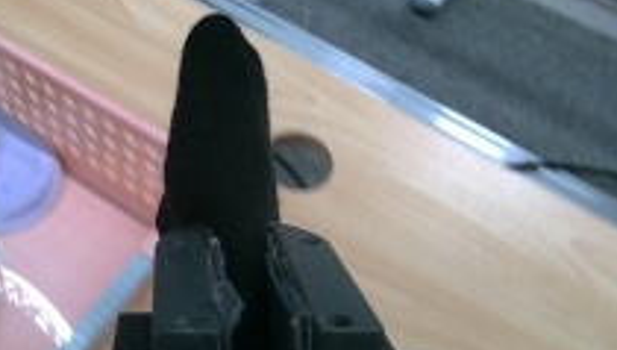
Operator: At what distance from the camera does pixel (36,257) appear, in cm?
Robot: I'd say 37.0 cm.
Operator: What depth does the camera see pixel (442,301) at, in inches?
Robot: I'd say 16.3 in.
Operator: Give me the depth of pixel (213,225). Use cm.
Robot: It's about 11.8 cm away.
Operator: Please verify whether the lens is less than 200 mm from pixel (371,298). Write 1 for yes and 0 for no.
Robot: 0
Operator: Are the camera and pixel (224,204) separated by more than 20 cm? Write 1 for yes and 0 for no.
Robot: 0
